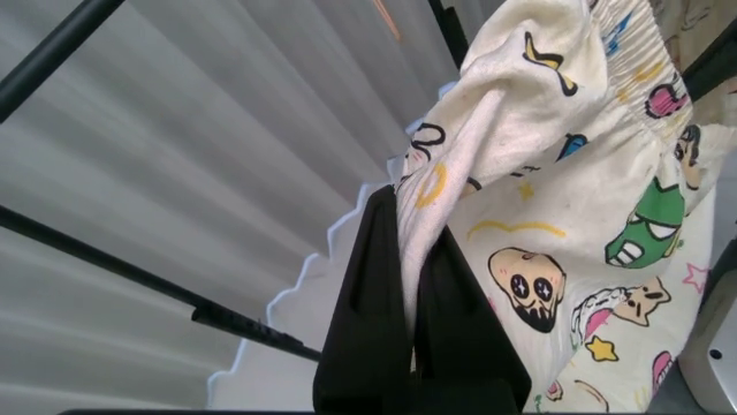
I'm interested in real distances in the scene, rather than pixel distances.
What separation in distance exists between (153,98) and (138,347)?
32.68 inches

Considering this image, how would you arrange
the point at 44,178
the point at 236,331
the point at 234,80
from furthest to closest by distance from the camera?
the point at 234,80 → the point at 44,178 → the point at 236,331

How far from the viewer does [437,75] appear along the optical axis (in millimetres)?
1589

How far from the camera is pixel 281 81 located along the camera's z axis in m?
1.206

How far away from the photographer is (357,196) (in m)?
1.614

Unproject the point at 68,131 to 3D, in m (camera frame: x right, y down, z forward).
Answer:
(-0.736, -0.191, 0.920)

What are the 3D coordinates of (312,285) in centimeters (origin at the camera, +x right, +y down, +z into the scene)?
(-21.4, 30.9, 152.3)

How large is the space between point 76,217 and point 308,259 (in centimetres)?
81.3

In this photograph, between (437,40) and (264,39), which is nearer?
(264,39)

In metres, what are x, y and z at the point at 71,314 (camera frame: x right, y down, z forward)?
(-0.860, 0.308, 1.087)

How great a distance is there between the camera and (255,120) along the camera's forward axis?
1205 mm

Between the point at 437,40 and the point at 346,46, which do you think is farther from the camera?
the point at 437,40

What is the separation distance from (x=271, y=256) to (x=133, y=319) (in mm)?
495

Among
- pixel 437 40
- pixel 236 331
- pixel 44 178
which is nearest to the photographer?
pixel 236 331

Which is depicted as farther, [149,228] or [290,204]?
[290,204]

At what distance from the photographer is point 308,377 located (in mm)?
1312

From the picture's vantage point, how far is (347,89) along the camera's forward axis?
53.40 inches

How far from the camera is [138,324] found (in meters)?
1.229

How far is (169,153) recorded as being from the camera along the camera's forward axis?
1.088 metres

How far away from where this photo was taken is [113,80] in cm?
93.4

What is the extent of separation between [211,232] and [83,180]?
39.3cm

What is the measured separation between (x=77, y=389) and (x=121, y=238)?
0.501 m

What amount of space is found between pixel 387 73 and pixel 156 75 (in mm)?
804
